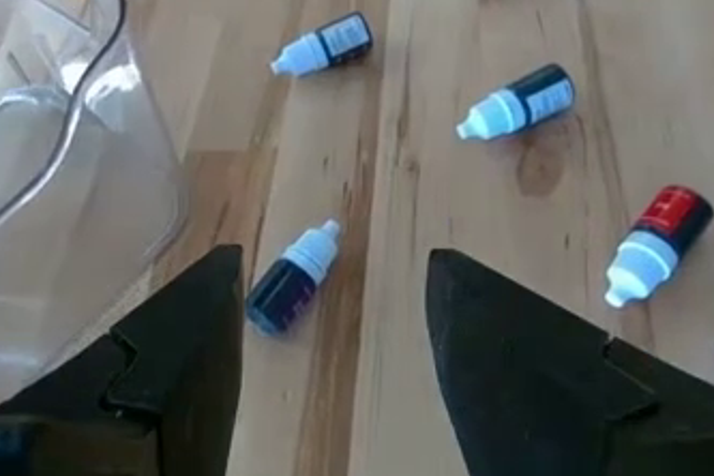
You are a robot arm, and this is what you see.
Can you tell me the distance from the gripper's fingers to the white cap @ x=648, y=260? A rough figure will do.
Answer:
16 cm
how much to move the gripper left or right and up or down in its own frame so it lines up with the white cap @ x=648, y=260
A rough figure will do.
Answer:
right: 11 cm and down: 5 cm
